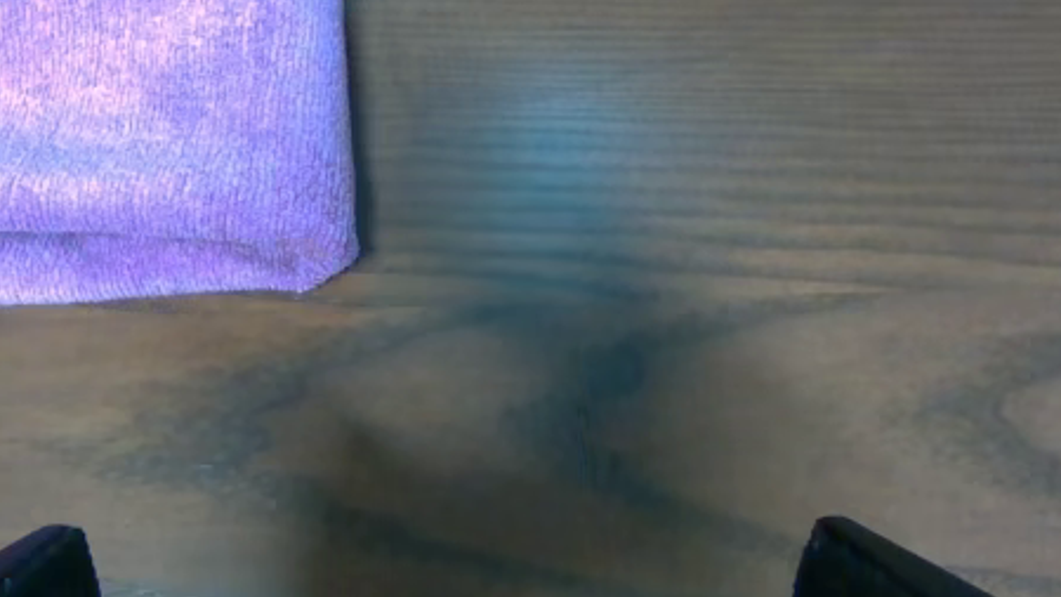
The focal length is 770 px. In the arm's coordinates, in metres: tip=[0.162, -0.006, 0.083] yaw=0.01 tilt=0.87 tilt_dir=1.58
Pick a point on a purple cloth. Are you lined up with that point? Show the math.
Purple cloth: pixel (62, 142)
Going straight down, the gripper lands at: (425, 592)
Offset right in the picture ≈ -0.095 m
Offset up in the picture ≈ 0.106 m
Picture right, in the arm's axes = (cos(yaw), sin(yaw)) = (cos(0.01), sin(0.01)) = (1.000, 0.010)
Picture up, in the arm's axes = (-sin(yaw), cos(yaw)) = (-0.010, 1.000)
Move = offset right × picture right + offset up × picture up = -0.095 × (1.000, 0.010) + 0.106 × (-0.010, 1.000) = (-0.096, 0.105) m
New position = tip + move = (0.162, -0.006) + (-0.096, 0.105) = (0.066, 0.099) m
Length of the move = √((-0.096)² + 0.105²) = 0.142 m
Lined up (within 0.02 m)? 0.142 ≥ 0.02, so no
